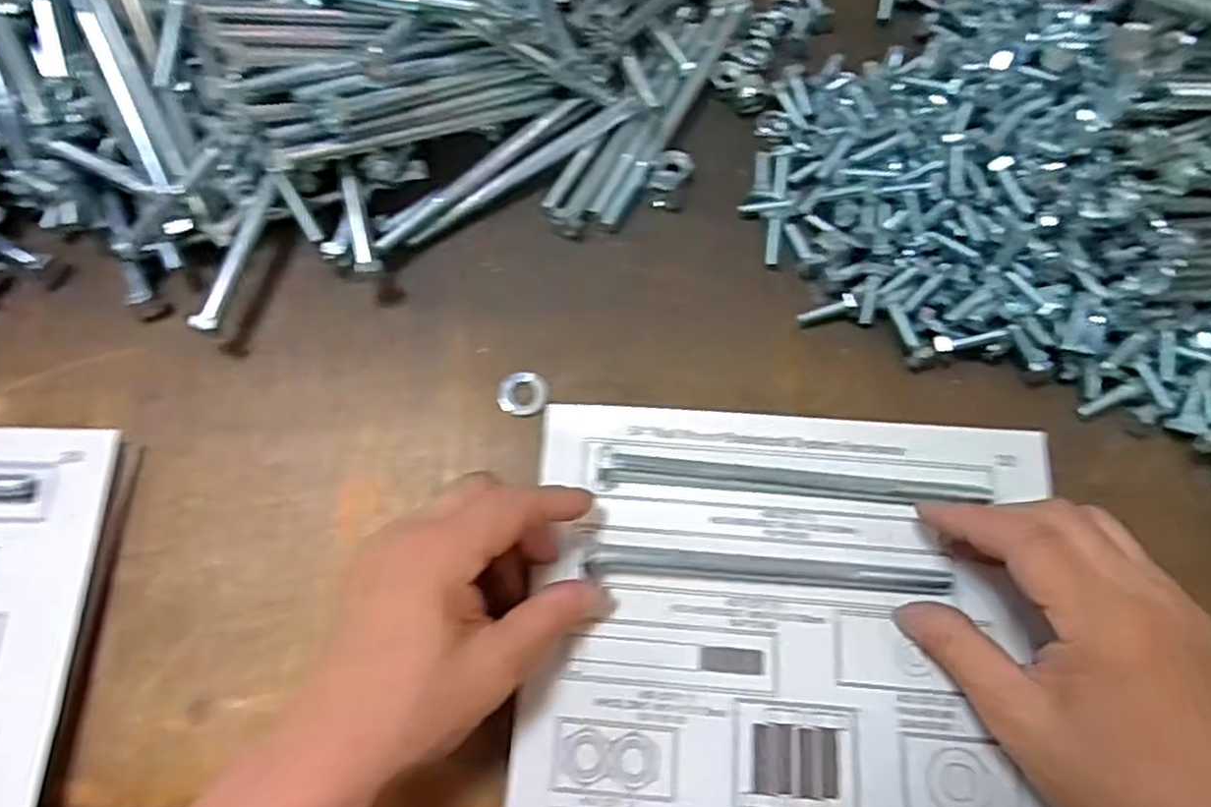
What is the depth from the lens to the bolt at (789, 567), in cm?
31.6
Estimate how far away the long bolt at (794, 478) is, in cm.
32.8
